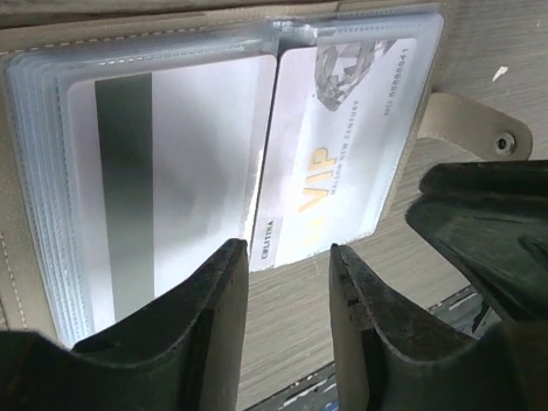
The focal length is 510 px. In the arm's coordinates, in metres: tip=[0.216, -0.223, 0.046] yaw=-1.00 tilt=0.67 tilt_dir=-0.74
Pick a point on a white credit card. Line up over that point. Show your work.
White credit card: pixel (347, 99)
Spot straight below the gripper: (246, 211)
Offset right in the image ~ 0.041 m
Offset up in the image ~ 0.026 m
Image right, in the arm's axes = (cos(yaw), sin(yaw)) = (cos(-1.00), sin(-1.00)) = (0.540, -0.841)
Image up, in the arm's axes = (-sin(yaw), cos(yaw)) = (0.841, 0.540)
Move = offset right * image right + offset up * image up = 0.041 * (0.540, -0.841) + 0.026 * (0.841, 0.540) = (0.044, -0.020) m
New position = tip + move = (0.216, -0.223) + (0.044, -0.020) = (0.260, -0.243) m
Distance to move = sqrt(0.044**2 + (-0.020)**2) = 0.048 m
Lined up to begin with (within 0.02 m)? 0.048 >= 0.02, so no
